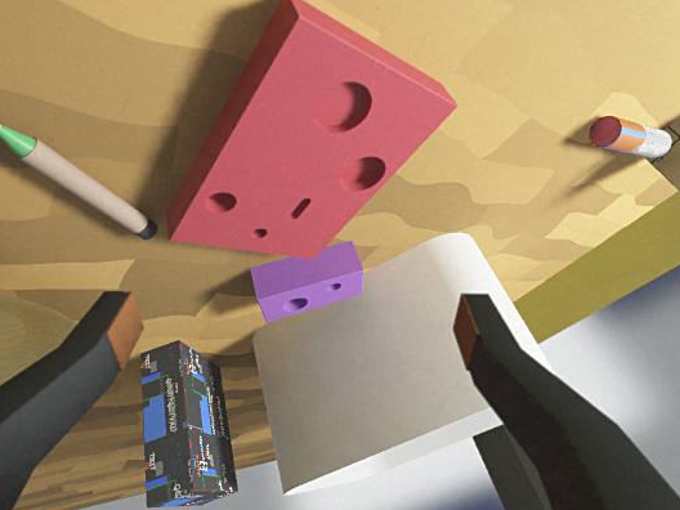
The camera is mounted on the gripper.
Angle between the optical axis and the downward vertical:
60 degrees
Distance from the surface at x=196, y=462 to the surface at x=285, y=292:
15 cm
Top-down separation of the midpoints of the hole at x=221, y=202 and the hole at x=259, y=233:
4 cm
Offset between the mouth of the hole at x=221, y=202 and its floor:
1 cm
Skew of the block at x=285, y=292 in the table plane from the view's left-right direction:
0 degrees
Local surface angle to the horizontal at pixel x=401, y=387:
90 degrees
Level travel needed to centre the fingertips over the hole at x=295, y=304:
16 cm
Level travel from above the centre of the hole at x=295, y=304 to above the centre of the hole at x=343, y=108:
17 cm
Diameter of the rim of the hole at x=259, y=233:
1 cm
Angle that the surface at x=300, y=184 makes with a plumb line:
90 degrees
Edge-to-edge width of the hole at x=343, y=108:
3 cm
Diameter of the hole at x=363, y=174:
3 cm
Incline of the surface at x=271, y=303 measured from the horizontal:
2 degrees
